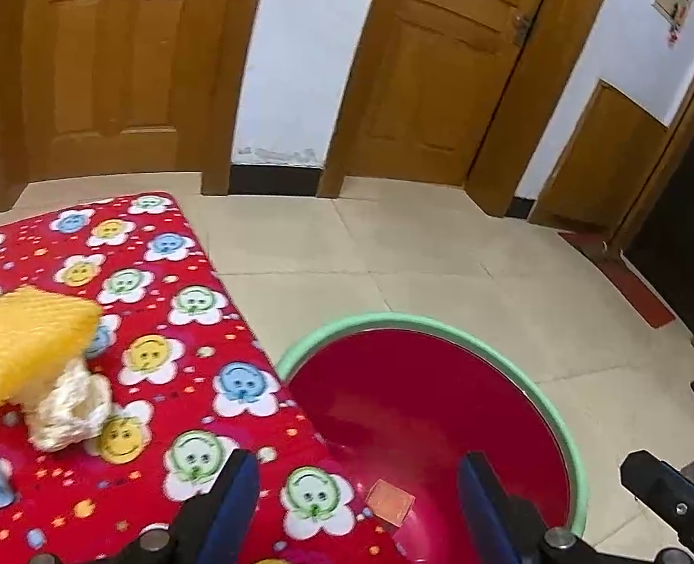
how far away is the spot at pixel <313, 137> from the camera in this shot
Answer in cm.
Roughly 147.5 cm from the viewpoint.
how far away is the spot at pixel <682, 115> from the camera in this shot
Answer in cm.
Roughly 169.3 cm from the viewpoint.
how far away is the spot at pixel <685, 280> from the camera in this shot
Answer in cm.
Roughly 183.9 cm from the viewpoint.
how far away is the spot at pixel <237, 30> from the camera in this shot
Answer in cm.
Roughly 112.3 cm from the viewpoint.
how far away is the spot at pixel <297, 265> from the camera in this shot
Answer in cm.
Roughly 127.5 cm from the viewpoint.
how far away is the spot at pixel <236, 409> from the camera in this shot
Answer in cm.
Roughly 20.4 cm from the viewpoint.
